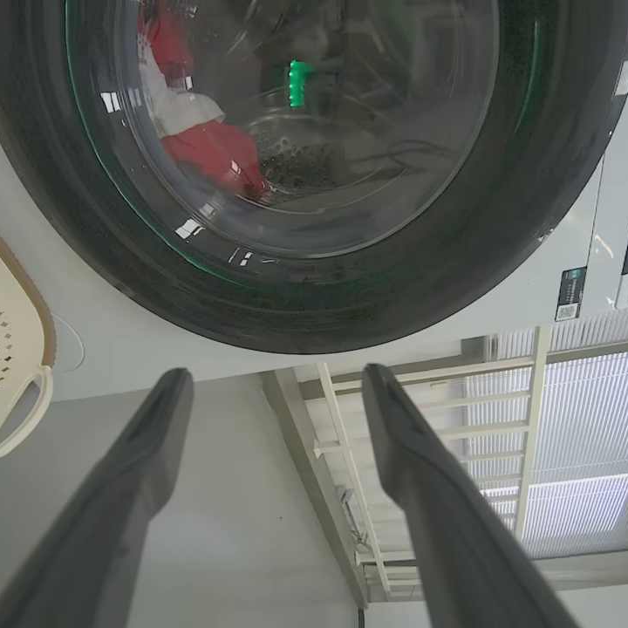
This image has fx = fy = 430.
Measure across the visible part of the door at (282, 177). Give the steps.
Physical size ≈ 46.7 cm
Endpoints: (18, 177), (590, 177)
Size in the image = 590 - 18 = 572 px
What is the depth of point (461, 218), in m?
0.370
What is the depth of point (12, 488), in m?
0.551
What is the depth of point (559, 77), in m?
0.298
